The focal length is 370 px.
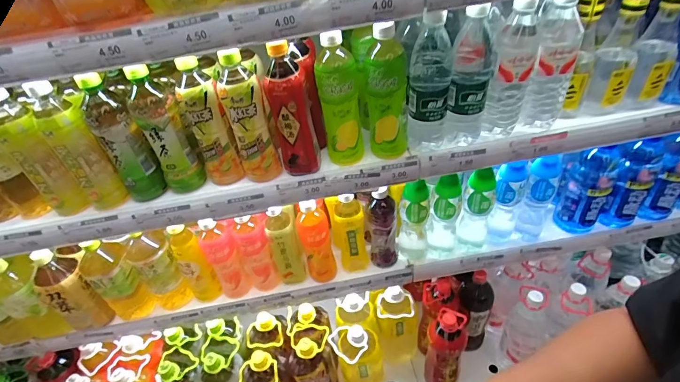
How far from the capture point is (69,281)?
717 mm

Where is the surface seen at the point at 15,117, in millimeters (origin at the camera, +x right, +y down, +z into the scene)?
(-489, -111, 542)

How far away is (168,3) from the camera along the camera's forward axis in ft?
1.449

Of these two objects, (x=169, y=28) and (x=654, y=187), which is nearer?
(x=169, y=28)

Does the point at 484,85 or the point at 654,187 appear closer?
the point at 484,85

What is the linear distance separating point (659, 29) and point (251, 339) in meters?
1.016

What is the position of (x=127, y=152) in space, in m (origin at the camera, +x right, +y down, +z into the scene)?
(-0.337, -0.061, 0.573)

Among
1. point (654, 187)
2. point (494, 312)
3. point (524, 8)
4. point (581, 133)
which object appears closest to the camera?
point (524, 8)

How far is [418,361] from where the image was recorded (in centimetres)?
106.6

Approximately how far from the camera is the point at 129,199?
62.8cm

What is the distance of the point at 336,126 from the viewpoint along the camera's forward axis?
0.595 m

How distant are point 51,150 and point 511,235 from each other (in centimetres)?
91.4

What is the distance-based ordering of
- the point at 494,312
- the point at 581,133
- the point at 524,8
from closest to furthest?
the point at 524,8 < the point at 581,133 < the point at 494,312

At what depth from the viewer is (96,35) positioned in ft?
1.434

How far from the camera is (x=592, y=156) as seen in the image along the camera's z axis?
0.760 m

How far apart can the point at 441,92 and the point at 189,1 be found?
1.234 ft

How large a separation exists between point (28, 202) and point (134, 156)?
22.9 centimetres

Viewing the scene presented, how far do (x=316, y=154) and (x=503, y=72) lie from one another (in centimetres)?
32.0

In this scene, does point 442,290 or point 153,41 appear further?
point 442,290

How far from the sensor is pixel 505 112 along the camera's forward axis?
627 mm

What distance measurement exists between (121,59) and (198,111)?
12.4 cm

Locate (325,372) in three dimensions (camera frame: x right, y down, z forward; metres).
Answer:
(-0.033, 0.416, 0.832)

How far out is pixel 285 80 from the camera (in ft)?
1.703
